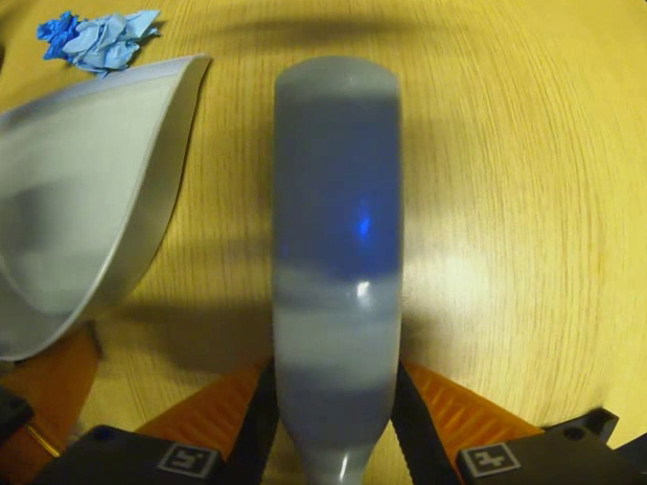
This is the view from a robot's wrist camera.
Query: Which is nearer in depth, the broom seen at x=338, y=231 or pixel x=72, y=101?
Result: I'd say the broom seen at x=338, y=231.
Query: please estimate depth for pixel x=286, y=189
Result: It's roughly 0.100 m from the lens.
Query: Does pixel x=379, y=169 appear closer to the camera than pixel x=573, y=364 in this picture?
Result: Yep.
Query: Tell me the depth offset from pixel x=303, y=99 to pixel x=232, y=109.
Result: Close to 0.037 m.
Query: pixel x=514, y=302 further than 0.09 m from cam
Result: Yep.
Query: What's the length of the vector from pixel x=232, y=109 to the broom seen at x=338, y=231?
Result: approx 0.085 m
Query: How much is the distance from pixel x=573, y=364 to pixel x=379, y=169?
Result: Around 0.155 m, point to point.
